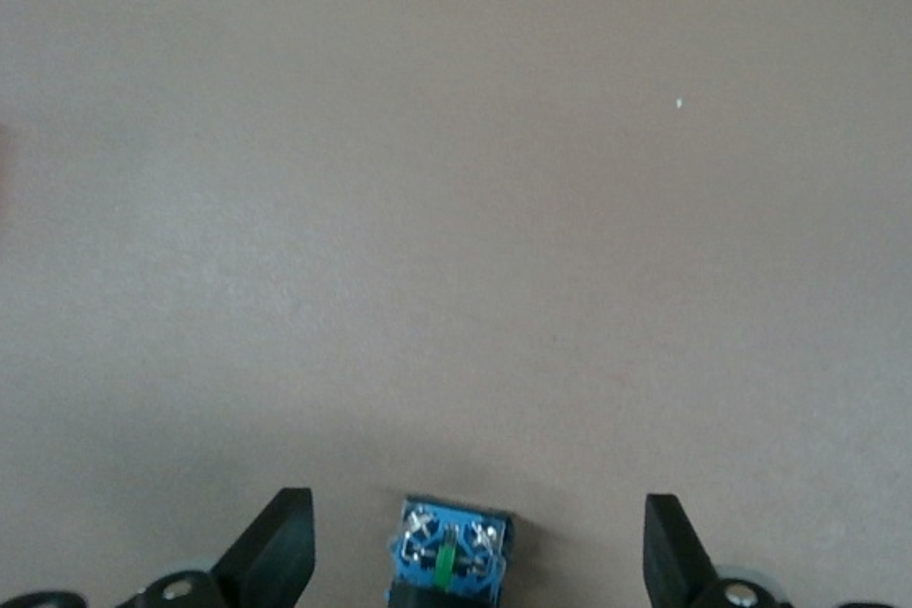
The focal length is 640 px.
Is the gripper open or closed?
The gripper is open.
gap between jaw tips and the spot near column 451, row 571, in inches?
approximately 1.3 in
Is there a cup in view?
No, there isn't.
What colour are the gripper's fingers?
The gripper's fingers are black.
